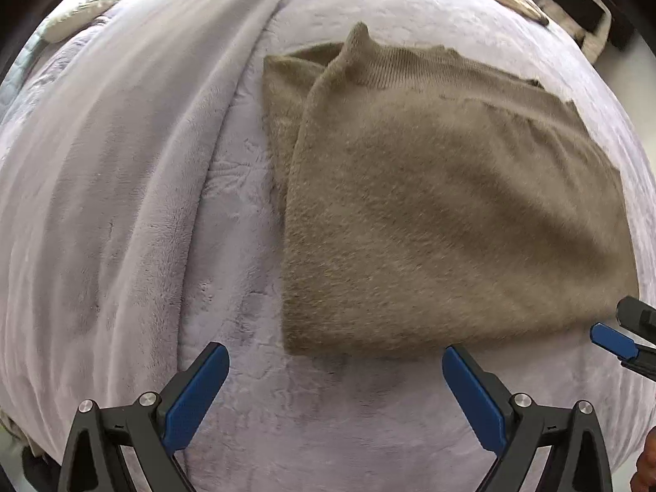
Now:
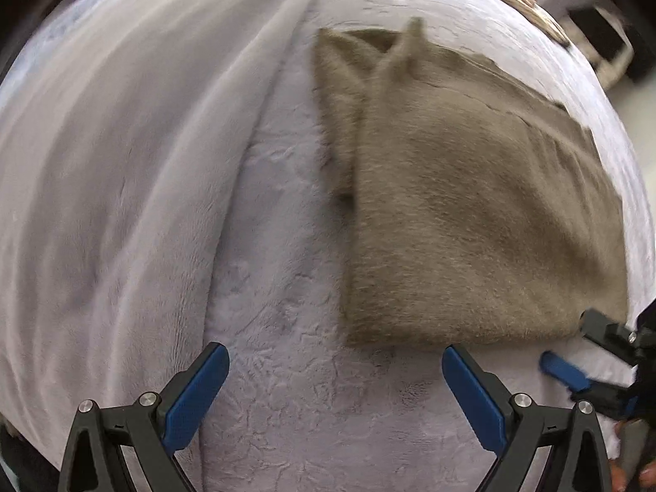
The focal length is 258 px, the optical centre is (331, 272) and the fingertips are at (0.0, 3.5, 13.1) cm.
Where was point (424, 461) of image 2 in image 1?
[391, 469]
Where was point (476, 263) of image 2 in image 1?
[427, 264]
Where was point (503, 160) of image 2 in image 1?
[457, 151]
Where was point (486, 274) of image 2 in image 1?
[441, 274]
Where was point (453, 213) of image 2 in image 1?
[397, 215]
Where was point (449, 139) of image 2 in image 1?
[390, 141]
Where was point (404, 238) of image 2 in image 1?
[334, 248]
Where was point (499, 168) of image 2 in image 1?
[451, 159]
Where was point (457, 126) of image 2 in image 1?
[401, 125]
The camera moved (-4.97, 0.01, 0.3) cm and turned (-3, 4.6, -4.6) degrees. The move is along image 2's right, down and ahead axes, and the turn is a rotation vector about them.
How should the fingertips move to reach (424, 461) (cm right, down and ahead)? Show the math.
Match in image 1: (391, 469)
Lens distortion: too large to triangulate
Depth by eye ≈ 14.1 cm
Right of the camera ≈ 6.8 cm
Down from the camera ≈ 13.7 cm
From the fingertips = (right, down, depth) − fingertips = (6.8, 13.7, 14.1) − (0.0, 3.5, 13.1) = (6.8, 10.2, 1.0) cm
Would closing now pinch that exact spot? no
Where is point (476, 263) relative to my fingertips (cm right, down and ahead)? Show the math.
Match in image 1: (427, 264)
Lens distortion: too large to triangulate
Depth by eye ≈ 14.8 cm
Right of the camera ≈ 9.4 cm
Down from the camera ≈ -0.6 cm
From the fingertips = (right, down, depth) − fingertips = (9.4, -0.6, 14.8) − (0.0, 3.5, 13.1) = (9.4, -4.1, 1.7) cm
Would closing now pinch that exact spot? no
